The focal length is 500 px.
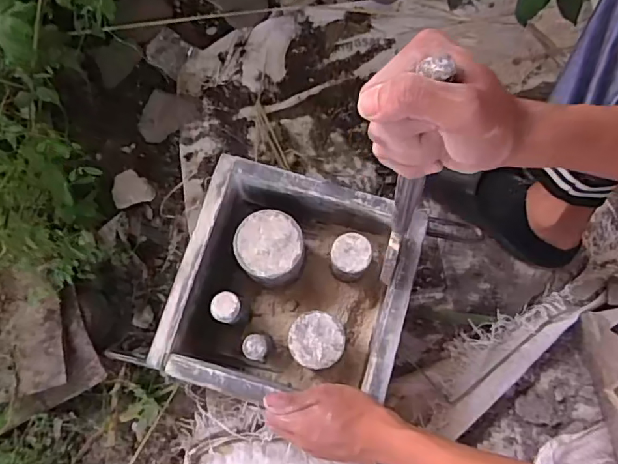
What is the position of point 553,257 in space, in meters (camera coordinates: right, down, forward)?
(0.296, 0.030, 0.610)

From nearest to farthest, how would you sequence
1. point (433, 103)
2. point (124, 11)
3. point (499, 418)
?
1. point (433, 103)
2. point (499, 418)
3. point (124, 11)

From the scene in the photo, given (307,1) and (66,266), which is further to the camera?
(307,1)

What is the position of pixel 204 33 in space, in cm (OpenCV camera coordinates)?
(-15.2, -28.7, 72.8)

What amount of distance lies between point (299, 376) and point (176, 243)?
0.244m

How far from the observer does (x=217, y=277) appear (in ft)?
2.023

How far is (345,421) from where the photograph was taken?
460 mm

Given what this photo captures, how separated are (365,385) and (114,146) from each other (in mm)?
461

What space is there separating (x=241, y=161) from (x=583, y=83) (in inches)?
13.77

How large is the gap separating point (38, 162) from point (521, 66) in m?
0.667

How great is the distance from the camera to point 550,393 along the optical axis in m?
0.630

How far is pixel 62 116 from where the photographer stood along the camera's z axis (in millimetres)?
657

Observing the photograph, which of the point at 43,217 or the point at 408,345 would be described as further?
the point at 408,345

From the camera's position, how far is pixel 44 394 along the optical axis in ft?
1.945

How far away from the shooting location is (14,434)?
0.606 metres

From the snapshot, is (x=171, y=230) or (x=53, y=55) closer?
(x=53, y=55)

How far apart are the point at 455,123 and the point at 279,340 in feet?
1.278

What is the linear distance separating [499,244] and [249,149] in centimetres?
36.4

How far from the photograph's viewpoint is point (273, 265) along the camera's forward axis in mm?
539

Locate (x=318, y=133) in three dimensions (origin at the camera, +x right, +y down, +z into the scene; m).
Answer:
(0.013, -0.138, 0.709)

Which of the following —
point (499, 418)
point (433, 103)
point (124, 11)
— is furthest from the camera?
point (124, 11)

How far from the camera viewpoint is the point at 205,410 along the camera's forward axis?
1.968ft

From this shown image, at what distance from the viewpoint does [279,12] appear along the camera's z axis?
2.336ft
